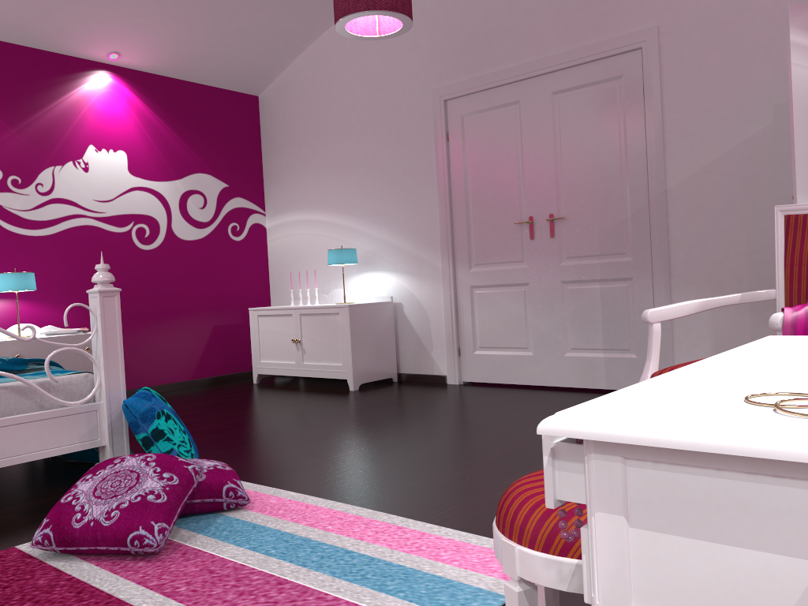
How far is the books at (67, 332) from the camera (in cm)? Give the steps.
Edge pixels: (44, 333), (88, 330)
Physical size ~ 29.3 cm
Apparent size = sqrt((88 - 44)**2 + (333 - 330)**2) = 44 px
Focal length ~ 700 px
Distance from the camera = focal length * physical size / apparent size = 700 * 29.3 / 44 = 466.1 cm
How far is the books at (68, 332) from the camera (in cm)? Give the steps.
Edge pixels: (40, 333), (88, 330)
Physical size ~ 31.5 cm
Apparent size = sqrt((88 - 40)**2 + (333 - 330)**2) = 48 px
Distance from the camera = focal length * physical size / apparent size = 700 * 31.5 / 48 = 459.4 cm
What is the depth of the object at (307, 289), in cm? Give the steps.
Edge pixels: (307, 270), (307, 305)
Physical size ~ 27.8 cm
Apparent size = 305 - 270 = 35 px
Distance from the camera = focal length * physical size / apparent size = 700 * 27.8 / 35 = 556.0 cm
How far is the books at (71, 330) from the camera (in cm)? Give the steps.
Edge pixels: (49, 332), (89, 330)
Physical size ~ 26.3 cm
Apparent size = sqrt((89 - 49)**2 + (332 - 330)**2) = 40 px
Distance from the camera = focal length * physical size / apparent size = 700 * 26.3 / 40 = 460.2 cm
